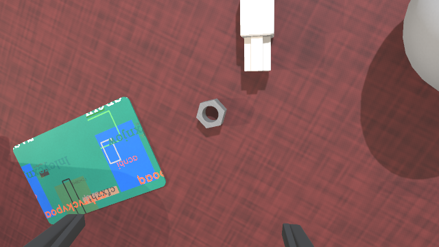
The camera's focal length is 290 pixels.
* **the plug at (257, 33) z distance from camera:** 12.3 centimeters
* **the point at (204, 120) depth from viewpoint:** 14.3 centimeters
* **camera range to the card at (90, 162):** 16.8 centimeters
